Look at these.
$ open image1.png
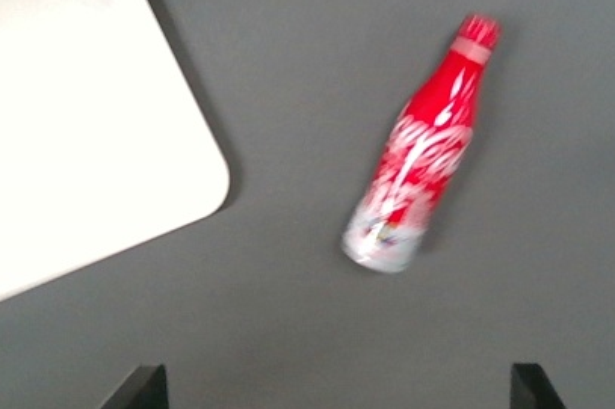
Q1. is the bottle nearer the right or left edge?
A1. right

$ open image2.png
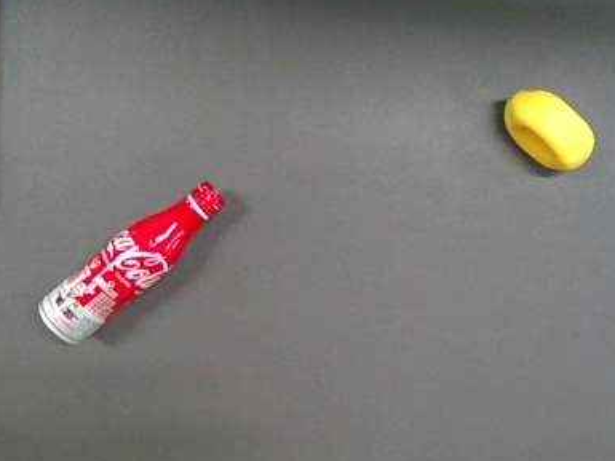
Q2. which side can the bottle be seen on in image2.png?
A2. left

